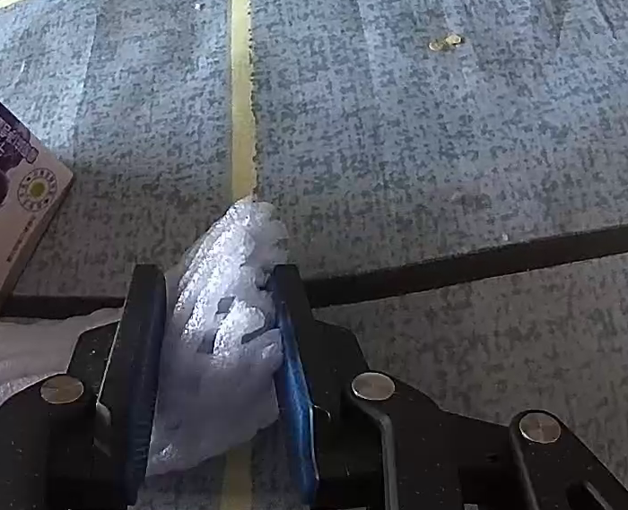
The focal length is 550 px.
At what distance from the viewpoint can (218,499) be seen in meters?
0.115

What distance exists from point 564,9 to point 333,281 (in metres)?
0.117

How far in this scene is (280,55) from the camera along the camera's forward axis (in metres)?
0.170

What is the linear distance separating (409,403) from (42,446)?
0.053m

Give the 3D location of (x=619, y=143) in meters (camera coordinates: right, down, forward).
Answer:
(0.086, -0.026, 0.134)

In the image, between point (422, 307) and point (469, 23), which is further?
point (469, 23)

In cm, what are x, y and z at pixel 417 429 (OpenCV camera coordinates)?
(1.6, 2.6, 7.7)

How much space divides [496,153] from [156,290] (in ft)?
0.304

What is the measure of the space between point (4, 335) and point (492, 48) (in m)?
0.162

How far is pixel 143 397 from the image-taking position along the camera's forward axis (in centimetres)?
8.7

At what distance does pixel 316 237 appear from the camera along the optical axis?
14.1cm

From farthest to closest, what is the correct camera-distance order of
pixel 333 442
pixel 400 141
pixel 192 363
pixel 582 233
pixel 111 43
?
pixel 111 43 > pixel 400 141 > pixel 582 233 > pixel 192 363 > pixel 333 442

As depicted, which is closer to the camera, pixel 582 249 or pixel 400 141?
pixel 582 249

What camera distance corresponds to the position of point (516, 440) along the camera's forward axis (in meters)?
0.075

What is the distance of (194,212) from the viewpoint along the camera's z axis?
152mm

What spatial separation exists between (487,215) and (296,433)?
78 millimetres

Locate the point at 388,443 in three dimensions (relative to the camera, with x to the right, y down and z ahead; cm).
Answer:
(1.1, 2.7, 7.5)

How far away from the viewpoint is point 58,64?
191 mm

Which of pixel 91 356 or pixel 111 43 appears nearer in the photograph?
pixel 91 356

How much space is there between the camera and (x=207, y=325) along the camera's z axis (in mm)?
109

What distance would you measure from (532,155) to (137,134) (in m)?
0.120

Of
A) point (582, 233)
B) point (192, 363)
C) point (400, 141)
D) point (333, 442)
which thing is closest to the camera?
point (333, 442)

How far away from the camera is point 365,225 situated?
14.0 centimetres
